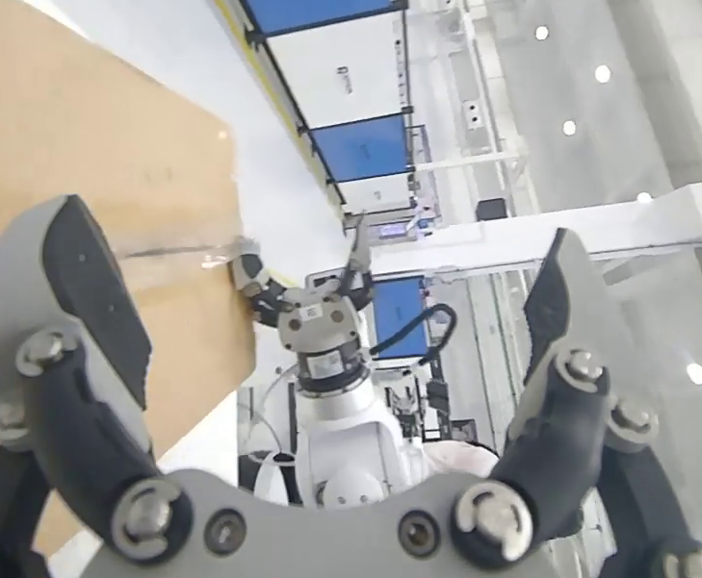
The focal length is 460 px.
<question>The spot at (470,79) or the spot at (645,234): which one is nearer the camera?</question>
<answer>spot at (645,234)</answer>
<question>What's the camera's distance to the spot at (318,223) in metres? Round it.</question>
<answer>5.0</answer>
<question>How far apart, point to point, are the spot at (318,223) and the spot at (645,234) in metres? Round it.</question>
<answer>3.5</answer>
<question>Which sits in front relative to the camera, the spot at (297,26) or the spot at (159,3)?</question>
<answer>spot at (159,3)</answer>
